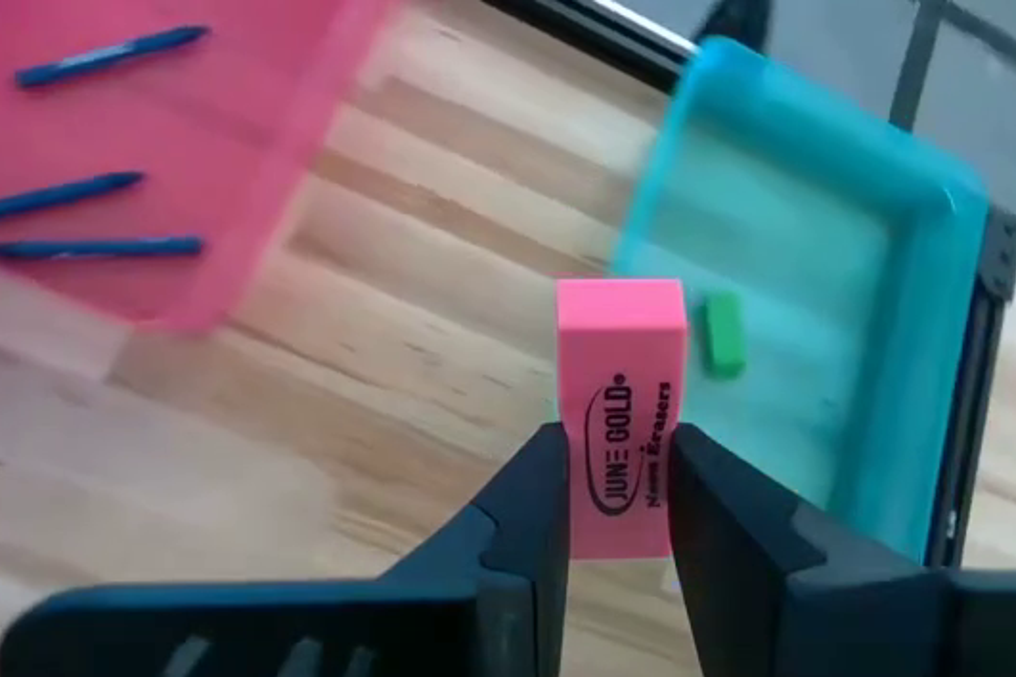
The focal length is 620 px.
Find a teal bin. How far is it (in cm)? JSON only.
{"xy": [806, 211], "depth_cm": 39.6}
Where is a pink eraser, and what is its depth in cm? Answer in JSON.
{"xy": [622, 324], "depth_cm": 9.5}
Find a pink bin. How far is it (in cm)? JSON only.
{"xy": [205, 115], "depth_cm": 31.4}
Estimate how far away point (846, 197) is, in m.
0.40
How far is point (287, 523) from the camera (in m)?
0.29
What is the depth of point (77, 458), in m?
0.28
